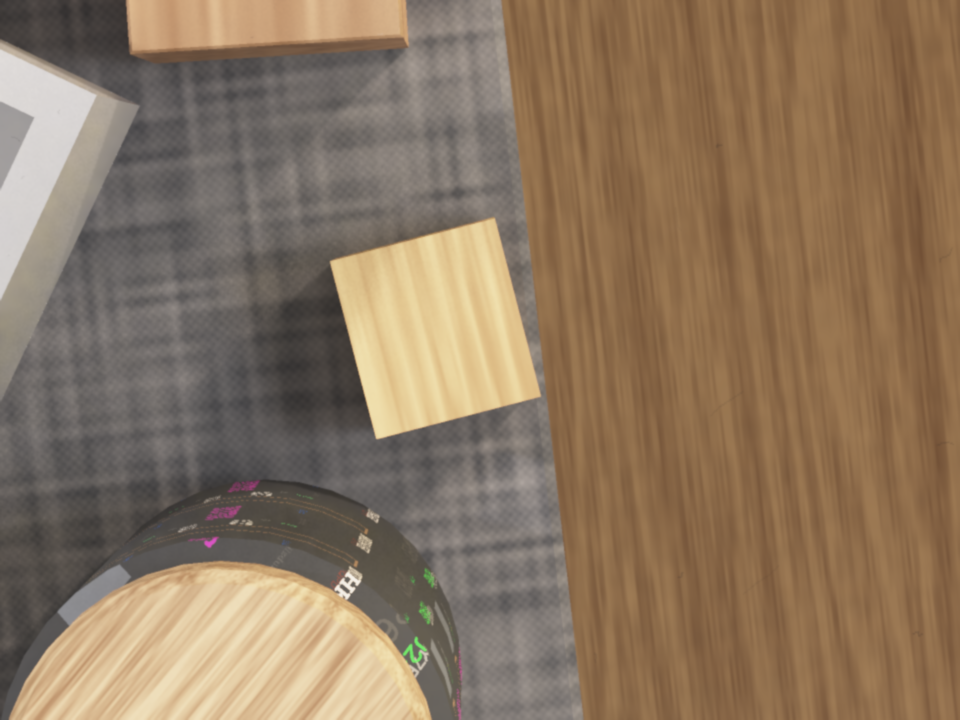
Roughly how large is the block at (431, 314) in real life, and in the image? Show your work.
True size ≈ 3.4 cm
Opposite edges: (412, 238), (458, 417)
Size in pixels = √((458 - 412)² + (417 - 238)²) = 185 px
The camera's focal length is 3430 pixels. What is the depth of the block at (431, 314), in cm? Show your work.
Distance = focal length × true size / size in pixels = 3430 × 3.4 / 185 = 63.0 cm
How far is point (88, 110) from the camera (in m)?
0.582
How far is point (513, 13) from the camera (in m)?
1.570
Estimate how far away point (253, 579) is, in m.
0.527
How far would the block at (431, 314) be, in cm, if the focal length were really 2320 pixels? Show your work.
Distance = focal length × true size / size in pixels = 2320 × 3.4 / 185 = 42.6 cm
